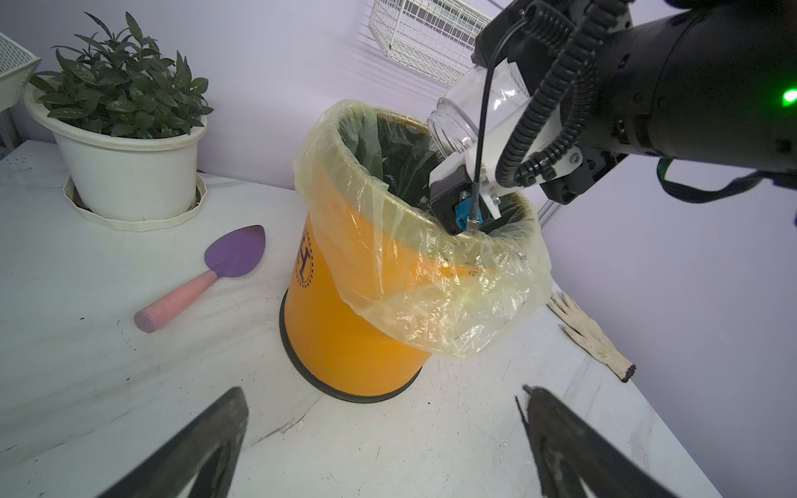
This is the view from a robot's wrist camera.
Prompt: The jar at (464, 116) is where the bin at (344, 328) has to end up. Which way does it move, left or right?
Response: right

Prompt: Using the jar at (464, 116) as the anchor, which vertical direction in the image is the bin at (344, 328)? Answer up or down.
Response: down

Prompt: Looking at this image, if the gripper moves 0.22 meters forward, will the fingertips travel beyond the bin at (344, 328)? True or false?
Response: true

